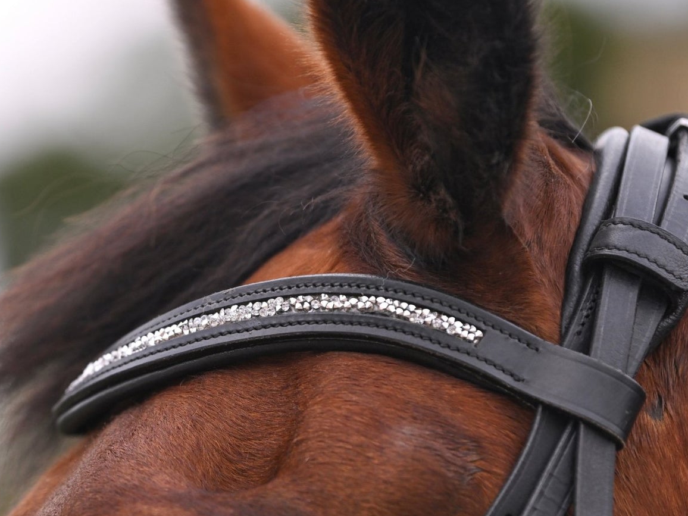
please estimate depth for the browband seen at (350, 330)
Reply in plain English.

It's about 58.4 centimetres away.

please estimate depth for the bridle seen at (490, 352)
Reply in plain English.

It's about 56.7 centimetres away.

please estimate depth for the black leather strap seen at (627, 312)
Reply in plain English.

It's about 56.5 centimetres away.

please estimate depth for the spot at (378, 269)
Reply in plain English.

It's about 60.5 centimetres away.

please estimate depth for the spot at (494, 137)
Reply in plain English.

It's about 56.0 centimetres away.

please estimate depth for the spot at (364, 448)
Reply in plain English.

It's about 55.7 centimetres away.

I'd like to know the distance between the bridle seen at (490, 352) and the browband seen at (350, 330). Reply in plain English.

Roughly 5.3 centimetres.

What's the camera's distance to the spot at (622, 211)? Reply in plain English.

Somewhere near 58.5 centimetres.

